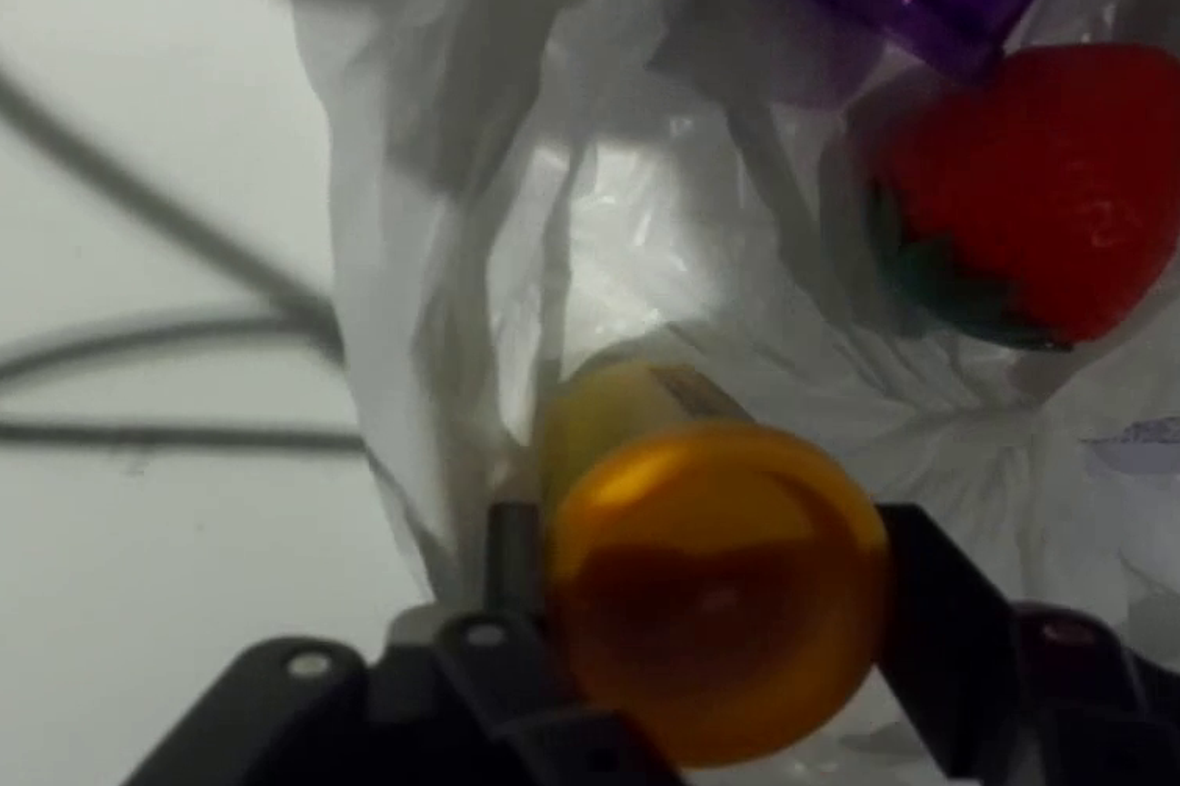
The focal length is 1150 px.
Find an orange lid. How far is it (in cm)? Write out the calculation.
Location: (720, 555)
Edges: (717, 421), (717, 764)
Apparent span = 764 − 421 = 343 px
True span ≈ 4.8 cm
Depth = focal length × true span ÷ apparent span = 1150 × 4.8 ÷ 343 = 16.1 cm
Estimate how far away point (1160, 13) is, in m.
0.19
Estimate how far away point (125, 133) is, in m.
0.20
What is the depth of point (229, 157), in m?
0.20
